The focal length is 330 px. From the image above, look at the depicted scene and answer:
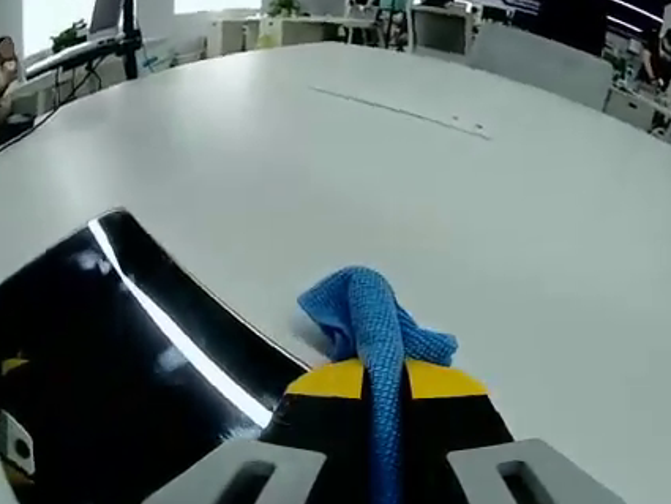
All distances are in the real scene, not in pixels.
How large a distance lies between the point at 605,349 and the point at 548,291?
0.05m

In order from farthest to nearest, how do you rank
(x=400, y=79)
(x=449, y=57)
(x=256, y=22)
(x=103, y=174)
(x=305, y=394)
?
(x=256, y=22) → (x=449, y=57) → (x=400, y=79) → (x=103, y=174) → (x=305, y=394)

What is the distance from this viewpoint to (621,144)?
42.2 centimetres

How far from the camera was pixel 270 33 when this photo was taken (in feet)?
10.86

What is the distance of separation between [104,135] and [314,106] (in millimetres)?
284

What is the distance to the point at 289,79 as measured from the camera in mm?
523

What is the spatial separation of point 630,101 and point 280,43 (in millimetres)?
3701

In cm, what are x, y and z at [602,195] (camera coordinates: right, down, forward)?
(27.8, -5.1, 26.0)

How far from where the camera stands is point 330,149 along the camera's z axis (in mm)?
296

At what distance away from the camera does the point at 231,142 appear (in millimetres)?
304

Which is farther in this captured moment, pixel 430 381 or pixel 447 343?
pixel 447 343

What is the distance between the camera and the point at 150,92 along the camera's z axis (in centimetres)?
48.2

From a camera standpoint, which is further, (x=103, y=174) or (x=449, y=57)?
(x=449, y=57)

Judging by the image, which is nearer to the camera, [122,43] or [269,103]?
[269,103]

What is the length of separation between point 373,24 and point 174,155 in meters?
4.21

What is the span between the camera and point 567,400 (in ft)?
0.37

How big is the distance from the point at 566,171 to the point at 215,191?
35.6 centimetres

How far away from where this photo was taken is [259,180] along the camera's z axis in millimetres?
249

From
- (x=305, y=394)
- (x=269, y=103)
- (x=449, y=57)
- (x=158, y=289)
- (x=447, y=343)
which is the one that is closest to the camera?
(x=305, y=394)

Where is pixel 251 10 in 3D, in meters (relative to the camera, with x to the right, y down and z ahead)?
(-1.504, -3.869, 4.248)

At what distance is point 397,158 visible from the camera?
0.943ft

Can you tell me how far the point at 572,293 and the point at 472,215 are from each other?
9.1cm

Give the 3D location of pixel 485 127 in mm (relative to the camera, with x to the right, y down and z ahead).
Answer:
(196, -161, 380)
